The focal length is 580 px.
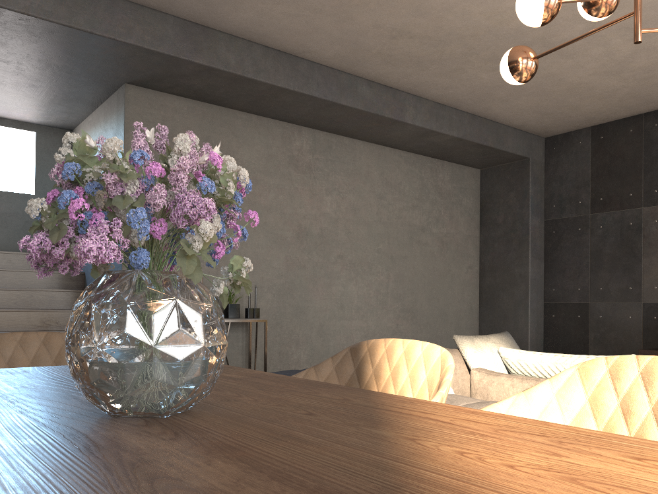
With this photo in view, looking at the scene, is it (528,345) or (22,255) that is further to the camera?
(528,345)

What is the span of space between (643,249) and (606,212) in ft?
1.99

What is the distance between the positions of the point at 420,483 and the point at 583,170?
7136 millimetres

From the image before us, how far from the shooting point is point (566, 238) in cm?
699

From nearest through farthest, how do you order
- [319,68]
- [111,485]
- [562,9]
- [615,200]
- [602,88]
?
[111,485] < [562,9] < [319,68] < [602,88] < [615,200]

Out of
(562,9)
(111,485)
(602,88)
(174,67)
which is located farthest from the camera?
(602,88)

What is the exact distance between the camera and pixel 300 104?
5.39 metres

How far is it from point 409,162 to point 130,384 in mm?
6450

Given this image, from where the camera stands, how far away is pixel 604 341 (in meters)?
6.49

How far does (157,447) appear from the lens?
23.1 inches

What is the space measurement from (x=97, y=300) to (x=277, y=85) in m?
4.47

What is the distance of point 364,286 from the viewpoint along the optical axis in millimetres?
6372

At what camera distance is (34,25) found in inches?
156

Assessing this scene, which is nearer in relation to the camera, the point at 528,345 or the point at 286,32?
the point at 286,32

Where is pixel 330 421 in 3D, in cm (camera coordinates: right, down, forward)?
(0, 23, 74)

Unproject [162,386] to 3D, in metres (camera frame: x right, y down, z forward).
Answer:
(-0.21, 0.17, 0.71)

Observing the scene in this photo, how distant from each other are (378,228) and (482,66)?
6.67 ft

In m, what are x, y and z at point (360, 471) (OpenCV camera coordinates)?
(0.03, 0.20, 0.50)

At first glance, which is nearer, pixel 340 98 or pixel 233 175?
pixel 233 175

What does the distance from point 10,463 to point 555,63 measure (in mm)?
5507

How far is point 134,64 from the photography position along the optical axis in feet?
15.0

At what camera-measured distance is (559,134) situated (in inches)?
283

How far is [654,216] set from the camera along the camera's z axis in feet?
20.4
